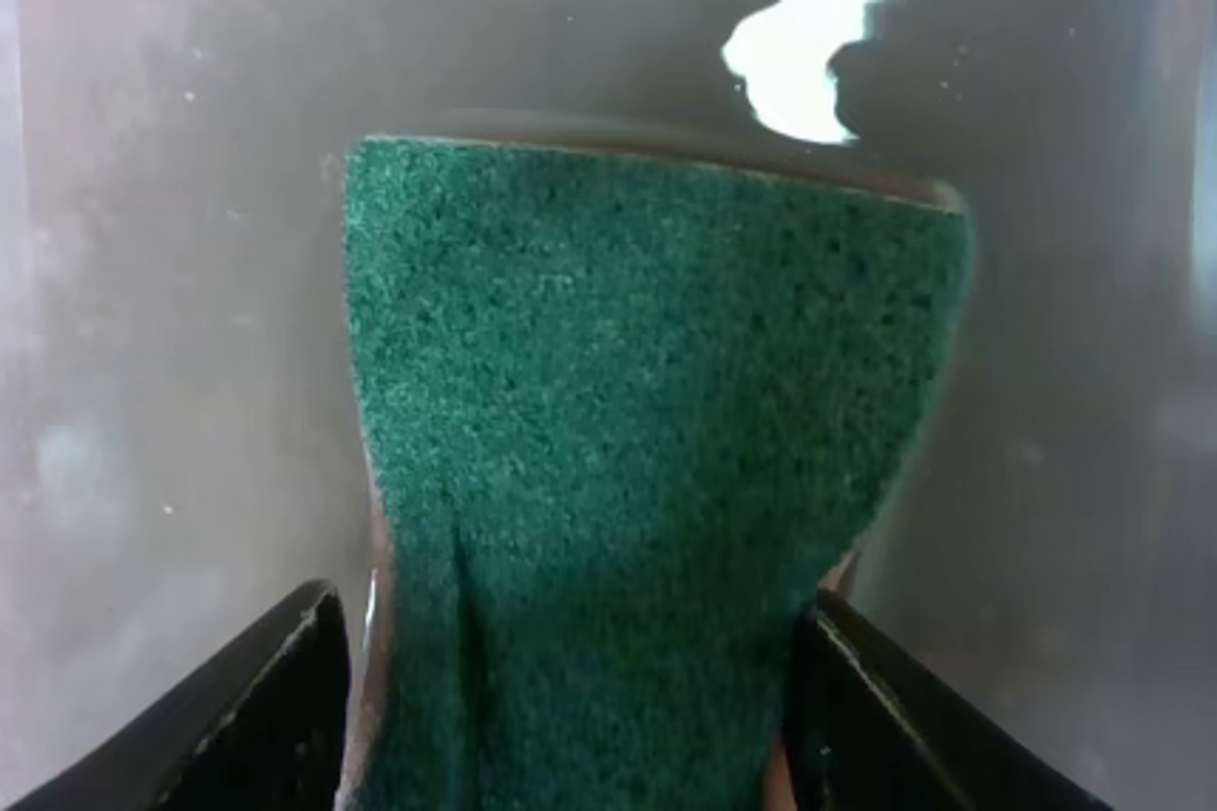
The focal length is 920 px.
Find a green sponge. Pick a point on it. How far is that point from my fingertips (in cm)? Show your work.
Where the fingertips would meet: at (557, 634), depth ≈ 9.5 cm
Green sponge: at (653, 327), depth ≈ 8.1 cm
Ahead = object depth - fingertip depth = 8.1 - 9.5 = -1.4 cm
Right of the fingertips ≈ 0.8 cm
Down from the fingertips ≈ -3.2 cm
Straight-line distance = √(ahead² + right² + down²) = √((-1.4)² + 0.8² + (-3.2)²) = 3.6 cm
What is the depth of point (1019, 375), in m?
0.10
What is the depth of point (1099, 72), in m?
0.10
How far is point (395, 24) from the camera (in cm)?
10.6
